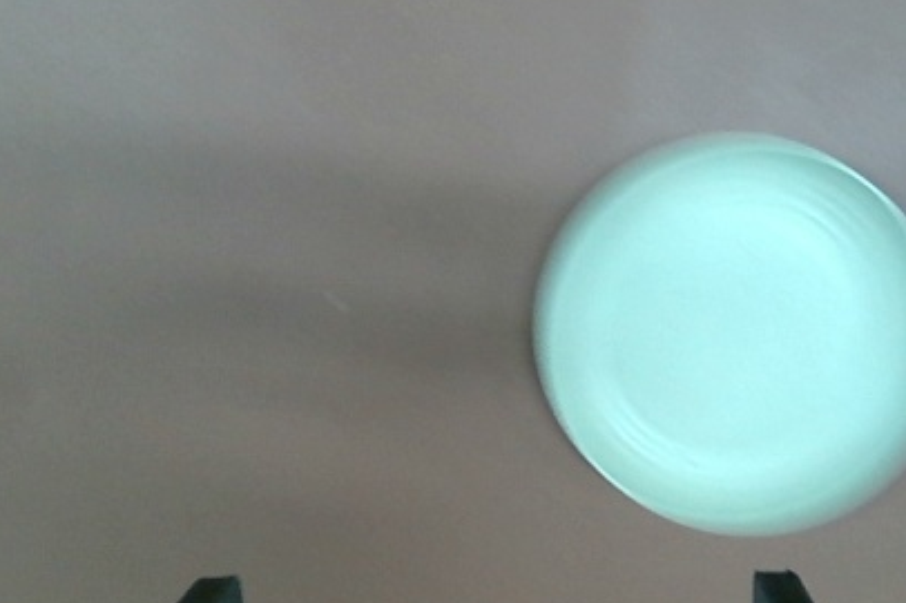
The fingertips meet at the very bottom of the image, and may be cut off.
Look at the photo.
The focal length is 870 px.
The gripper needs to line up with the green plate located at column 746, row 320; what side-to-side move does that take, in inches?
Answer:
Right: 4.9 in
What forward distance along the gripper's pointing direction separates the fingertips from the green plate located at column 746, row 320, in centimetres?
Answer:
Around 34.0 cm
